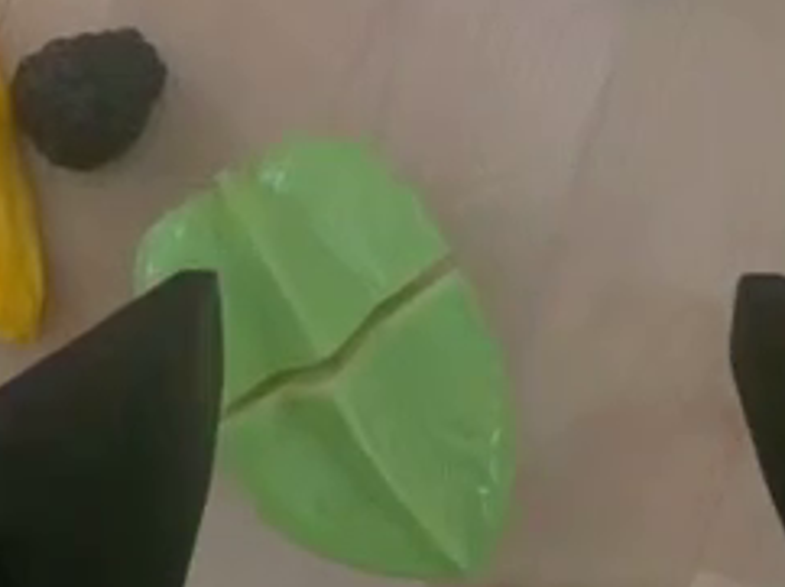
The green fruit at pixel column 364, row 445 is the target. Which way does the dark ball at pixel column 89, row 79 have to move in the image to reach it, right or left? -> right
Where is the green fruit at pixel column 364, row 445 vertically in the frame compared to the dark ball at pixel column 89, row 79, up or down? -> down
Is the dark ball at pixel column 89, row 79 less broad than 4.1 cm? Return a boolean. -> true
